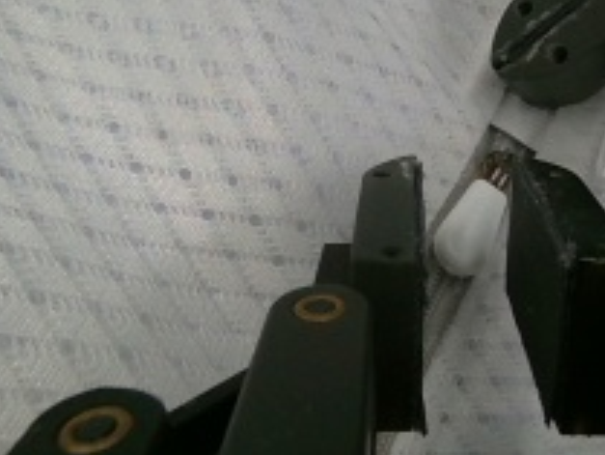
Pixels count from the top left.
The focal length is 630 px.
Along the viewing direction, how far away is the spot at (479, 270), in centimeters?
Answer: 10.4
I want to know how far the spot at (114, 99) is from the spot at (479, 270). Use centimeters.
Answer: 6.7
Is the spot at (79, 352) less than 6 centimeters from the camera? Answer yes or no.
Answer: No.
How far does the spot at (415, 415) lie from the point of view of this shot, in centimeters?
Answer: 7.5
